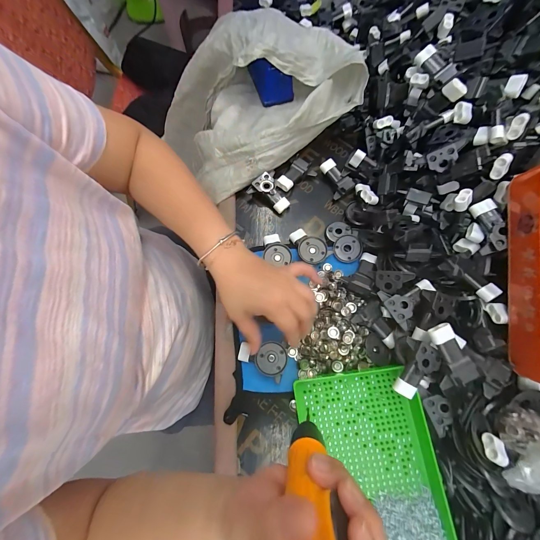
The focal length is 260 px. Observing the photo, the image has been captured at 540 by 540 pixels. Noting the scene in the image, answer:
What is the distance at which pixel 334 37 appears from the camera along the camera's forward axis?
0.445m

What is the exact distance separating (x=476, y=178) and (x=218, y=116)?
41.4cm

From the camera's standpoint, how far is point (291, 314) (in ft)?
0.925

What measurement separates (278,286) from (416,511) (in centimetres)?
30.3

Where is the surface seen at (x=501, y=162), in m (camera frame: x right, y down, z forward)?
(0.267, -0.124, 0.295)

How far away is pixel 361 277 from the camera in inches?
14.41

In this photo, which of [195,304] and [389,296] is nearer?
[389,296]

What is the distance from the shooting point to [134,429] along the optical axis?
446mm

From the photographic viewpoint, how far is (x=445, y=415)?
0.958 ft

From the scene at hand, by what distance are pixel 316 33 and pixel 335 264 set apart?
416 millimetres

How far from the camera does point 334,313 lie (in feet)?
1.188

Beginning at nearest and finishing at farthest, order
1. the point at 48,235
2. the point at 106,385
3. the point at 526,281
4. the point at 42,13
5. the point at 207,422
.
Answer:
the point at 48,235, the point at 106,385, the point at 526,281, the point at 207,422, the point at 42,13

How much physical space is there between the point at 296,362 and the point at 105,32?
6.461ft

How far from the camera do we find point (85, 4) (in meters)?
1.220

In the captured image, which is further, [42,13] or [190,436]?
[42,13]

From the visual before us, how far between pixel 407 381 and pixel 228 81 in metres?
0.551

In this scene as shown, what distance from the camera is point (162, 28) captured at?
1353 mm

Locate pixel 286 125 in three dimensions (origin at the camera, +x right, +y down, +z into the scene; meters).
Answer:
(0.025, -0.220, 0.391)

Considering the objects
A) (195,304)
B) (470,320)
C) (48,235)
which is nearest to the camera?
(48,235)

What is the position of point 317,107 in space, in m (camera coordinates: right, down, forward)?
(0.082, -0.280, 0.441)

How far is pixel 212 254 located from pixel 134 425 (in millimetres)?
368

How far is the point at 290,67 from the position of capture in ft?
1.409

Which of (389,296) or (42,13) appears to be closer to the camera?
(389,296)
